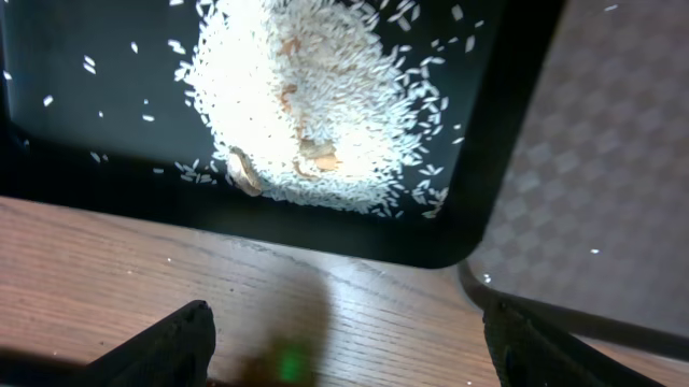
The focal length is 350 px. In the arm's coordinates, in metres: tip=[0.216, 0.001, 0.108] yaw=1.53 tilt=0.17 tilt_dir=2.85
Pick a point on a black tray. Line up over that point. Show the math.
Black tray: at (51, 173)
Going straight down, the gripper lands at: (337, 195)
Offset right in the image ≈ -0.156 m
Offset up in the image ≈ 0.016 m
Image right, in the arm's axes = (cos(yaw), sin(yaw)) = (cos(1.53), sin(1.53)) = (0.041, 0.999)
Image up, in the arm's axes = (-sin(yaw), cos(yaw)) = (-0.999, 0.041)
Move = offset right * image right + offset up * image up = -0.156 * (0.041, 0.999) + 0.016 * (-0.999, 0.041) = (-0.022, -0.155) m
Target = tip + move = (0.216, 0.001) + (-0.022, -0.155) = (0.194, -0.154) m
Length of the move = sqrt((-0.022)^2 + (-0.155)^2) = 0.157 m
Lined up before moving (within 0.02 m)? 0.157 >= 0.02, so no
